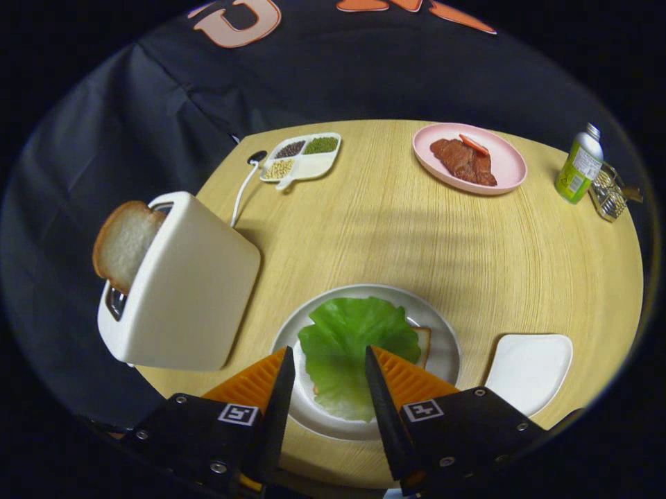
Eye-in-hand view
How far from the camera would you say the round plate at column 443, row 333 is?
19.1 cm.
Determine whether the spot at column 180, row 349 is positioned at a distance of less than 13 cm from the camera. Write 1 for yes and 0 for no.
0
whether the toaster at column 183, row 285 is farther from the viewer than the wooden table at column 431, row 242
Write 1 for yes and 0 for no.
0
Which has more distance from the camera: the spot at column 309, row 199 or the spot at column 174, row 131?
The spot at column 174, row 131.
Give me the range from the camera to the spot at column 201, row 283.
21.1 cm.
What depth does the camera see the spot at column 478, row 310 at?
21.3 cm.
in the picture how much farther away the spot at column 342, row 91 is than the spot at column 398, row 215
19.0 cm.
